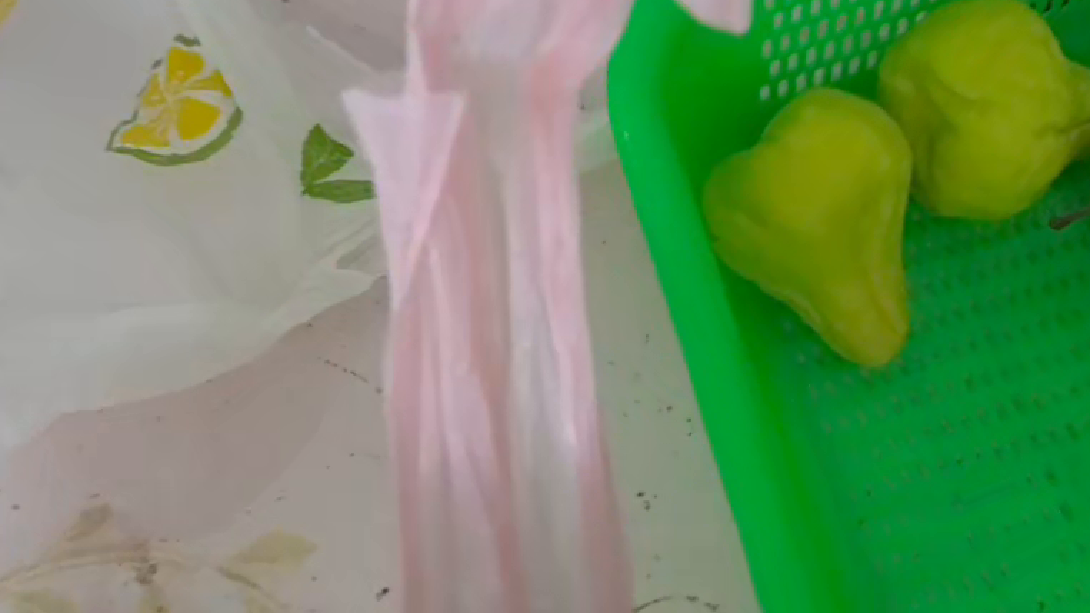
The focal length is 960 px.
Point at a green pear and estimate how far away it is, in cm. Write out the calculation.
Location: (806, 199)
Opposite edges: (777, 298), (905, 137)
Apparent span = sqrt((905 - 777)**2 + (298 - 137)**2) = 206 px
True span ~ 6.5 cm
Distance = focal length * true span / apparent span = 960 * 6.5 / 206 = 30.3 cm
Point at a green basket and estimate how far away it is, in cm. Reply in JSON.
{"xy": [1006, 520], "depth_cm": 33.0}
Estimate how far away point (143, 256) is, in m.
0.330
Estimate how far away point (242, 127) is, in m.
0.349
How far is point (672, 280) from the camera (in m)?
0.279
